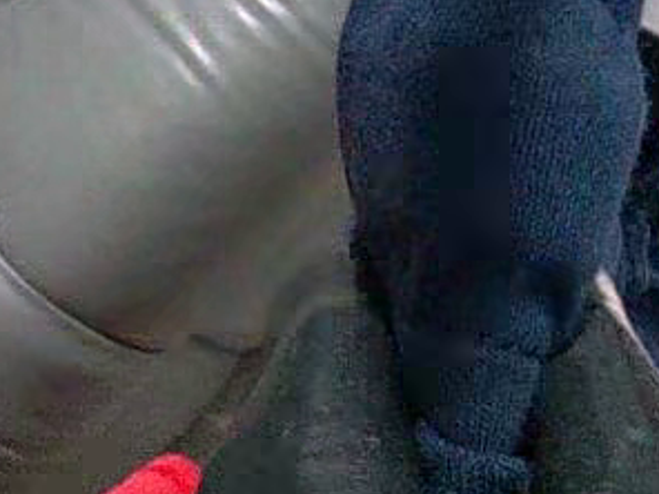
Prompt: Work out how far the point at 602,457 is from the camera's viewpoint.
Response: about 2.5 in

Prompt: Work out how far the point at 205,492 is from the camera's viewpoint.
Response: about 2.6 in

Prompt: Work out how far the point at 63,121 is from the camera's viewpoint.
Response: about 20.1 in

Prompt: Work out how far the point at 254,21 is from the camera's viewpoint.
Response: about 19.6 in

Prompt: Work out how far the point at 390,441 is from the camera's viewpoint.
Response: about 2.5 in

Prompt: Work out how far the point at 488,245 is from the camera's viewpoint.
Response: about 2.6 in

